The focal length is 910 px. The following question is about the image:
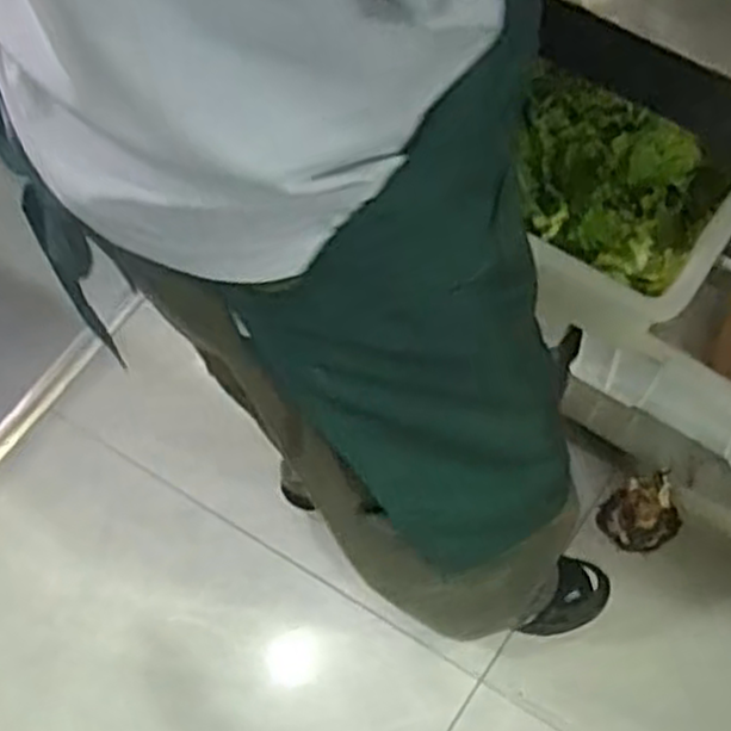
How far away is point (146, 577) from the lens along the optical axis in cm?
129.4

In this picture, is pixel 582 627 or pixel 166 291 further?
pixel 582 627

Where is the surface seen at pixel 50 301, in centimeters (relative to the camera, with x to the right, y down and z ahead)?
(-53.4, -9.4, 165.6)

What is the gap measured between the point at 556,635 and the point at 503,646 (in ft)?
0.244

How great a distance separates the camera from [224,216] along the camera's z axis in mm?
439

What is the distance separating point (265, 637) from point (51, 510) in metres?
0.380

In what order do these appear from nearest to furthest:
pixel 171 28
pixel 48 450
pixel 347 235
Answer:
pixel 171 28 → pixel 347 235 → pixel 48 450

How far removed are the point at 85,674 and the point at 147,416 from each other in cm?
38.9

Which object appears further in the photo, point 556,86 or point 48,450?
point 48,450

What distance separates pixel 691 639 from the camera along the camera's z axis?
44.12 inches

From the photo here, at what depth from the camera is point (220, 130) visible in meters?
0.402

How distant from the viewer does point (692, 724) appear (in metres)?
1.091

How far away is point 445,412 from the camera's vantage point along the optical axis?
1.908ft

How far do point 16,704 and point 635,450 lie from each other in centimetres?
89.5

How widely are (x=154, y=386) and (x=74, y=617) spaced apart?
36.2cm

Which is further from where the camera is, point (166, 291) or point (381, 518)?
point (381, 518)

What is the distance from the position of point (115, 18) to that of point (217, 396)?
100.1 centimetres

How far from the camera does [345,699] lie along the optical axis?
115.0 centimetres

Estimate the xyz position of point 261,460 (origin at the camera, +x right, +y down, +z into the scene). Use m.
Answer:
(-0.150, 0.146, 1.342)

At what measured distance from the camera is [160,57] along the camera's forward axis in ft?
1.305

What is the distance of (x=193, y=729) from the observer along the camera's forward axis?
3.802 feet

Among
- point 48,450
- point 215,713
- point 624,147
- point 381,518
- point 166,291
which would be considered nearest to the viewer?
point 166,291

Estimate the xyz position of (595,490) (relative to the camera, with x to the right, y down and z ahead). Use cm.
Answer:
(31.0, 17.0, 120.1)
